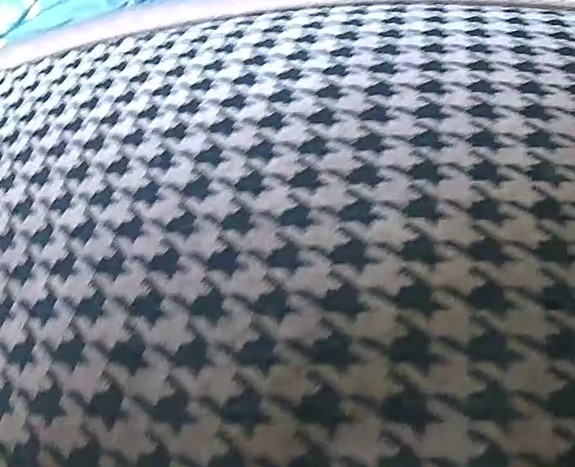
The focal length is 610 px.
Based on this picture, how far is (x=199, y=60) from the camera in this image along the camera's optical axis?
0.349 m

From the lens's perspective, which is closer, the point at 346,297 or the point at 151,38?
the point at 346,297

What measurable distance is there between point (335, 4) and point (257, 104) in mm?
132

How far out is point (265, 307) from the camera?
0.197m

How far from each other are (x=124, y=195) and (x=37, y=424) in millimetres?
112

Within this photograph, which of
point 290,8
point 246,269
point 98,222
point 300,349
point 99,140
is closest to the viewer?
point 300,349

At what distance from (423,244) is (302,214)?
48 mm

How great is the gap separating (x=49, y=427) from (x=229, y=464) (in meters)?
0.064

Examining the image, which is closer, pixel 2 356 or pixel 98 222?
pixel 2 356

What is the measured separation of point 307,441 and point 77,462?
70 millimetres

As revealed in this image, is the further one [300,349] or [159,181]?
[159,181]

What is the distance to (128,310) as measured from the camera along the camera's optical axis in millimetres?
207

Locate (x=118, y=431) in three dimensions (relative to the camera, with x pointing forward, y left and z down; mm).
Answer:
(170, 52, 56)

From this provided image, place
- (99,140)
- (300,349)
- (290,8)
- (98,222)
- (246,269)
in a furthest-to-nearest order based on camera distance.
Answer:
(290,8), (99,140), (98,222), (246,269), (300,349)

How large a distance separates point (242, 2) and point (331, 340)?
29.9 centimetres

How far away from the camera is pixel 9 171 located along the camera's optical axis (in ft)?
0.995

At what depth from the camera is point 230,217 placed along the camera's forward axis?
236mm

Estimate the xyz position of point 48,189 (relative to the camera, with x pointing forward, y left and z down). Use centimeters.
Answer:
(28.1, 11.6, -2.5)

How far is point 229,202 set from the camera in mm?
243

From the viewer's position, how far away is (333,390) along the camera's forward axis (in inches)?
6.63

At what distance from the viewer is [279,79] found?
0.309 metres

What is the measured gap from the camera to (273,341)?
0.185 meters

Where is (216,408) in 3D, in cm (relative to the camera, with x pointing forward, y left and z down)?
(17.0, 2.1, 4.9)
